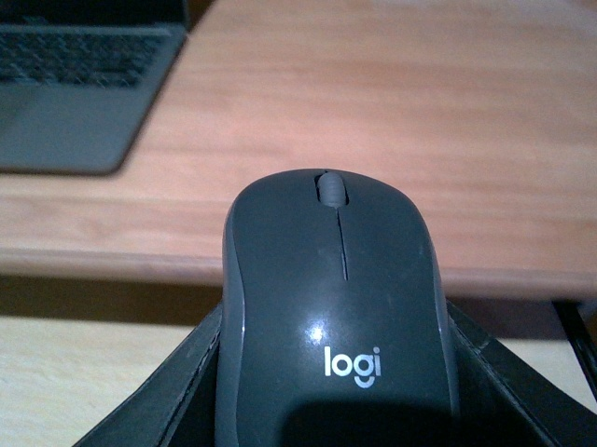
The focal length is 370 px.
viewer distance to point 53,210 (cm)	20.9
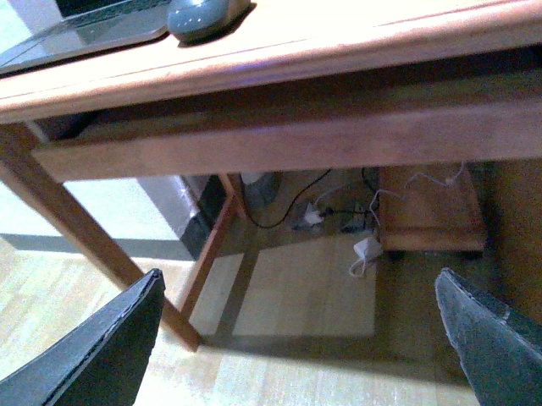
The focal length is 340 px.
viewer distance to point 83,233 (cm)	57.0
